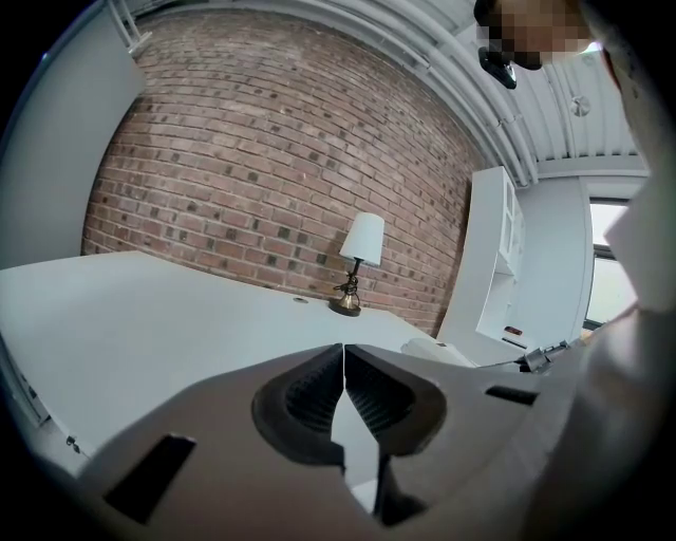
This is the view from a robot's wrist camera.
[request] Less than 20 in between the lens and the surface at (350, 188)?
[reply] No.
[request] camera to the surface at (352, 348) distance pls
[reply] Approximately 3.9 in.
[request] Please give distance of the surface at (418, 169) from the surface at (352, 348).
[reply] Approximately 41.0 in.
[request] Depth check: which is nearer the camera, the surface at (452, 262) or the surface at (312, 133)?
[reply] The surface at (312, 133).
